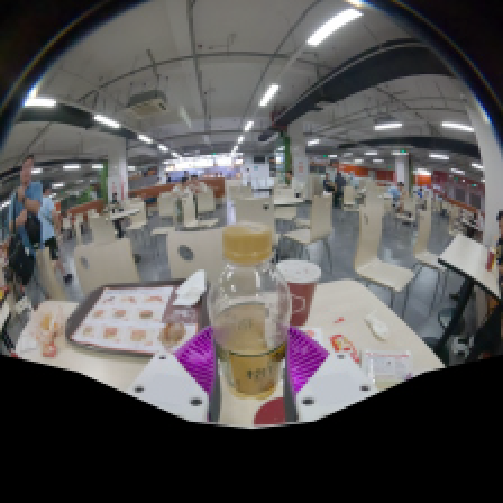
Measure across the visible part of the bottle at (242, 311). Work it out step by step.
Physical span ≈ 4.4 cm
Edges: (209, 311), (290, 311)
Span in pixels = 290 − 209 = 81 px
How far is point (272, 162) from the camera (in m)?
7.05
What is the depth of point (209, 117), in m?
5.23
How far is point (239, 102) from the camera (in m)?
4.35
